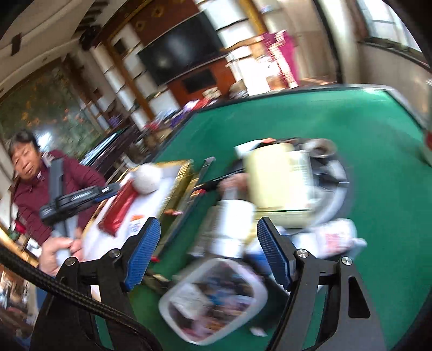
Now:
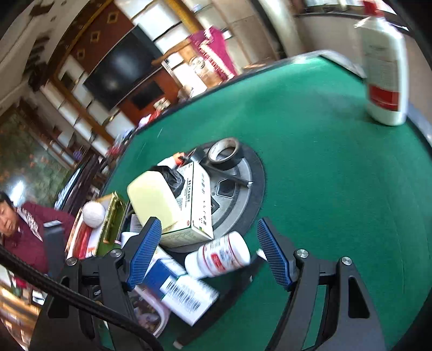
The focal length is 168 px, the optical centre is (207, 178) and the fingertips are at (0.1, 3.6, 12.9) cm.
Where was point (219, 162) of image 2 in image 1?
[317, 158]
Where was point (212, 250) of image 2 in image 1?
[325, 232]
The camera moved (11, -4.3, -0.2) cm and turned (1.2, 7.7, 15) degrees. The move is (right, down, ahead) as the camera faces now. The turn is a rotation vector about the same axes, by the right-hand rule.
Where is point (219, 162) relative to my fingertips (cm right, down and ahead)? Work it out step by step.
In image 1: (317, 158)
Lens distortion: too large to triangulate
Depth by eye ≈ 23.7 cm
Right of the camera = (x - centre x) × depth / focal length = (219 - 207) × 23.7 / 168 = 1.7 cm
Down from the camera = (y - centre y) × depth / focal length = (162 - 178) × 23.7 / 168 = -2.3 cm
Offset = (right, down, depth) - fingertips = (1.7, -2.3, 23.7) - (0.1, 3.6, 12.9) = (1.6, -5.9, 10.8) cm
Between the fingers? no
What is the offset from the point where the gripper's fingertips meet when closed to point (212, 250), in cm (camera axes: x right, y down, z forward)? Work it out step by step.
In image 1: (325, 232)
Lens distortion: too large to triangulate
Depth by eye ≈ 14.0 cm
Right of the camera ≈ 0.4 cm
Down from the camera ≈ 6.5 cm
Offset = (right, down, depth) - fingertips = (0.4, 6.5, 14.0) - (0.1, 3.6, 12.9) = (0.3, 2.9, 1.1) cm
Between the fingers? no
